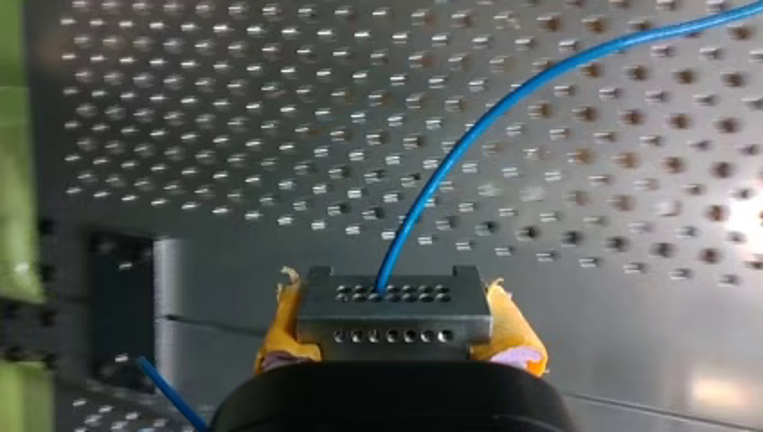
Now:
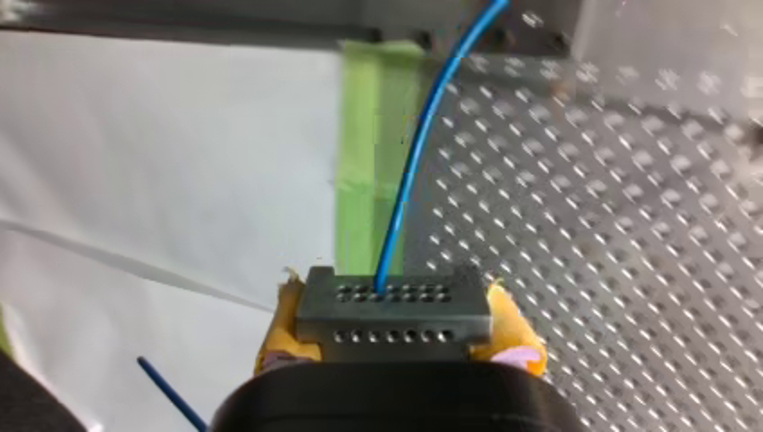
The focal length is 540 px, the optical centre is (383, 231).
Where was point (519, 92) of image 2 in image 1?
[126, 417]
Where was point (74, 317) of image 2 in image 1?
out of view
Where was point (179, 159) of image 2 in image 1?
out of view
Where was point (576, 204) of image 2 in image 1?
out of view
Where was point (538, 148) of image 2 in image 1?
out of view
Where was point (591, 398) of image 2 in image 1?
out of view
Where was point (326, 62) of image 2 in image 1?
out of view
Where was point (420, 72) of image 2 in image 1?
[50, 389]
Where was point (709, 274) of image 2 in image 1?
out of view
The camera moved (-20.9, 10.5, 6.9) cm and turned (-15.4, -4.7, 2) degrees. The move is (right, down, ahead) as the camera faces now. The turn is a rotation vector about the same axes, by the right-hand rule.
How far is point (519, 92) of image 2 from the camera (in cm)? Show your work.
Match in image 1: (126, 417)
Lens distortion: small
With the camera's turn undone = (126, 417) rotated by (15.4, 4.7, -2) degrees = (194, 269)
Parallax in x = 194 - 519 = -325 px
Pixels from centre = 194 - 383 = -189 px
Depth = (focal length * move right - pixels from centre * move ahead) / parallax = (540 * (-20.9) - (-189) * 6.9) / (-325) = (-11286 - (-1304.1)) / (-325) = -9981.9 / (-325) = 30.7 cm
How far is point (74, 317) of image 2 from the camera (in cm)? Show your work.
Match in image 1: out of view, so can't triangulate
Estimated depth ≈ 52.8 cm
